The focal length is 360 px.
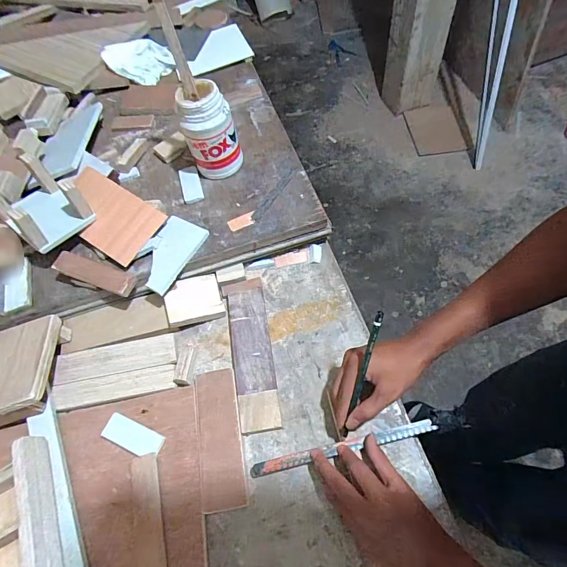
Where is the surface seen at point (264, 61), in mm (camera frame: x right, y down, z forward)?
(-111, -1329, 2142)

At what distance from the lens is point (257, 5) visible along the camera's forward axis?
228.7 cm

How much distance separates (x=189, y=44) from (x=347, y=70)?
58.55 inches

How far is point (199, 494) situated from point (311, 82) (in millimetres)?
2144

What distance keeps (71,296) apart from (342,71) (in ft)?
6.64

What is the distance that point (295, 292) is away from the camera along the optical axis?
541mm

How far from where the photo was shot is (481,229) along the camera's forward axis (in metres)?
1.49

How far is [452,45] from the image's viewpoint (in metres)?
1.65

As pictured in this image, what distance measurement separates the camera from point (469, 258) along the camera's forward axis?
4.675 feet

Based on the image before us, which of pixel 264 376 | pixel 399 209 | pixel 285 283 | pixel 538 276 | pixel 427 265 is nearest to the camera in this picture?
pixel 538 276

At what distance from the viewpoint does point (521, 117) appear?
1.71 metres

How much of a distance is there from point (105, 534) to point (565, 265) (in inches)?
22.45

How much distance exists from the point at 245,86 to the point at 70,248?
0.44m

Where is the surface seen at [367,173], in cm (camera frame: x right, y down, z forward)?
(40.1, -52.6, 170.6)

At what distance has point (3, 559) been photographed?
1.260 feet

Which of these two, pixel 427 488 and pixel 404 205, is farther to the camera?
pixel 404 205

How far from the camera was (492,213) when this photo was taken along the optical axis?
151.0cm

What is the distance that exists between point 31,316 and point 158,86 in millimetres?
494

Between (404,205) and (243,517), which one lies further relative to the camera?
(404,205)

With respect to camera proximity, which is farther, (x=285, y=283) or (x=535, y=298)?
(x=285, y=283)

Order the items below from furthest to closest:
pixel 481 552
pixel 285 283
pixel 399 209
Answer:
pixel 399 209 > pixel 481 552 > pixel 285 283

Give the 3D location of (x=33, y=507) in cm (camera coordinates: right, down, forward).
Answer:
(-26.2, 23.4, 37.4)

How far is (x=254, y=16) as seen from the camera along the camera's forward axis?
7.611ft
